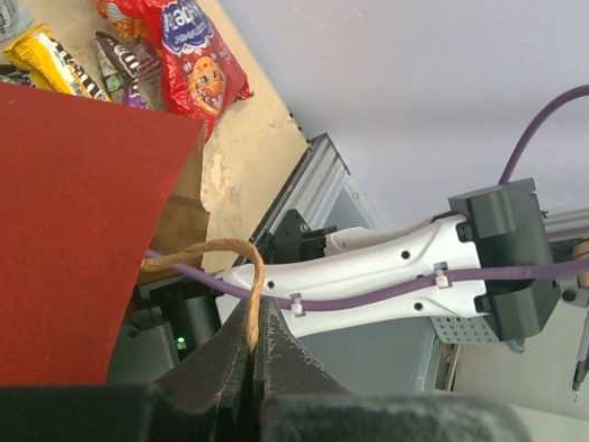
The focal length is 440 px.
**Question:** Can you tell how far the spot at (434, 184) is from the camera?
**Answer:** Approximately 82.6 cm

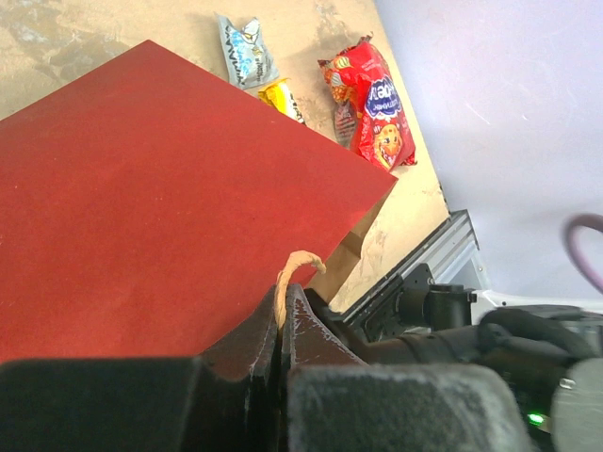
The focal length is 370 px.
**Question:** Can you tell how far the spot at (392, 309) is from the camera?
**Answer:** Approximately 62.1 cm

